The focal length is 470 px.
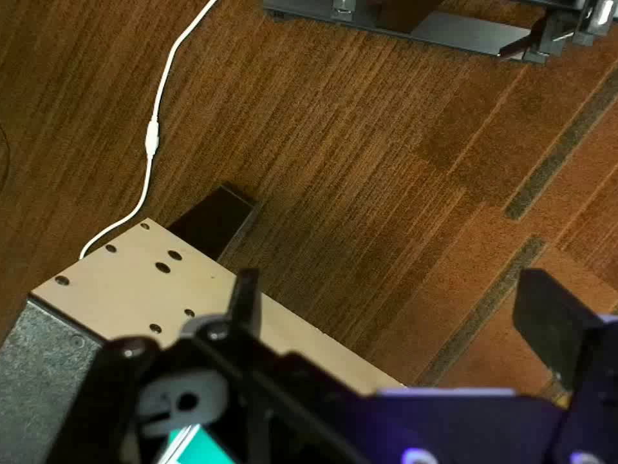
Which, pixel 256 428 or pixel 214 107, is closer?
pixel 256 428

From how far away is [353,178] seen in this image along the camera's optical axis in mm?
1281

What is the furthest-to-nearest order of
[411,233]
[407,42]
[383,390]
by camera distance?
1. [411,233]
2. [407,42]
3. [383,390]

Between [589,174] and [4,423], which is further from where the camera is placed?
[589,174]

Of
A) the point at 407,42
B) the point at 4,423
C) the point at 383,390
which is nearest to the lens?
the point at 4,423

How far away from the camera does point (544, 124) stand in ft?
4.031

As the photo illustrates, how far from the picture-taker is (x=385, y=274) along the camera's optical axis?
135.0 centimetres

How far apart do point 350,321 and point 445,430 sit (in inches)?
52.18

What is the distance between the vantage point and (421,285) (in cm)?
135.7

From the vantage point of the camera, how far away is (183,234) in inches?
32.87

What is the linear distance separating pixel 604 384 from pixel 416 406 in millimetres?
36

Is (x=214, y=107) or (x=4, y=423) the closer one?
(x=4, y=423)

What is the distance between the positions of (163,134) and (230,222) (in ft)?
1.285

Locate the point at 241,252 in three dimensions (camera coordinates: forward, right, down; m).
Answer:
(1.342, -0.192, 0.060)

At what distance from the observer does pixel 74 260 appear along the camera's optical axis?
137.7 cm

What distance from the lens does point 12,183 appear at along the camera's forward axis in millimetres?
1328

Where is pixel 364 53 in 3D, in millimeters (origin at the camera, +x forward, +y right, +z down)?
(1200, 140, -452)

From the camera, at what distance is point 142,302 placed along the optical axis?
0.511 metres

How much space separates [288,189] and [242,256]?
0.235 metres

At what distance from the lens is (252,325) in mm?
128

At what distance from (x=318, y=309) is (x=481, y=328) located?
0.477m

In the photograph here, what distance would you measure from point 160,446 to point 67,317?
362 millimetres

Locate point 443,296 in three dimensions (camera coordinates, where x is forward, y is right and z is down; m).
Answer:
(1.364, 0.386, 0.184)
